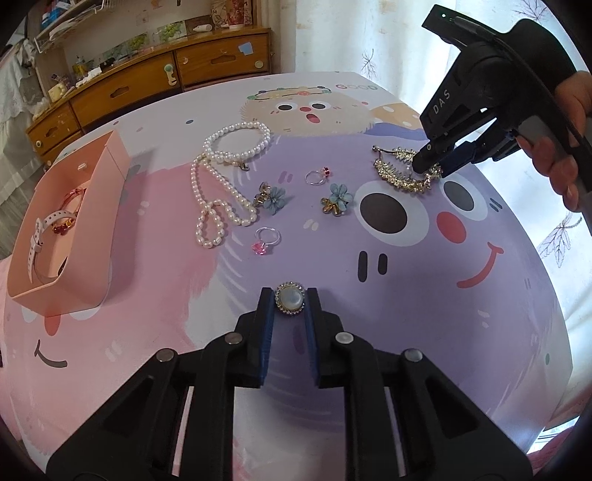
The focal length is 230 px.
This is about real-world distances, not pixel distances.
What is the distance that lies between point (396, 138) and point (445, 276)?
17.5 centimetres

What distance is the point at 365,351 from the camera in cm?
6.7

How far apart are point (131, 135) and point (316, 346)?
35.9 cm

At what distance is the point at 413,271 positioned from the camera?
142mm

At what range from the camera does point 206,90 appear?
33.0 centimetres

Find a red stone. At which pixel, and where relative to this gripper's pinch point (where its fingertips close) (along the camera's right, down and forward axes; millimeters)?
(327, 172), offset (32, -87, 60)

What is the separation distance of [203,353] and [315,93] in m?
0.356

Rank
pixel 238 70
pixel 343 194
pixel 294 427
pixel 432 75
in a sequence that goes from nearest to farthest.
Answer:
pixel 294 427, pixel 343 194, pixel 432 75, pixel 238 70

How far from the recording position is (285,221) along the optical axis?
0.543ft

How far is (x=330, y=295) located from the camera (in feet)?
0.441

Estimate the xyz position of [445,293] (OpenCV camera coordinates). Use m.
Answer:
(0.111, 0.044, 0.131)

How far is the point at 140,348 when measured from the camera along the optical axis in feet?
0.360

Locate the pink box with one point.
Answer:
[80,207]

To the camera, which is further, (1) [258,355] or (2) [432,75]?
(2) [432,75]

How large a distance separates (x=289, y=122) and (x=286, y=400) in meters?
0.267

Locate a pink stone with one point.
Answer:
(265, 241)

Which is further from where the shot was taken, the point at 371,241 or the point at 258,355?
the point at 371,241

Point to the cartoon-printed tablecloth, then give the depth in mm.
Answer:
(426,333), 117 mm

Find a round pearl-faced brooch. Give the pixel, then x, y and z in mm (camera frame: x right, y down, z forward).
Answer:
[291, 298], at (0, 39, 131)

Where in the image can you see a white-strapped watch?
[39,231]

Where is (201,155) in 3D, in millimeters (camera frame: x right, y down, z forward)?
(-90, -78, 209)

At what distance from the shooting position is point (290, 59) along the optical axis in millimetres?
487

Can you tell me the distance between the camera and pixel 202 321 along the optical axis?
12.4cm
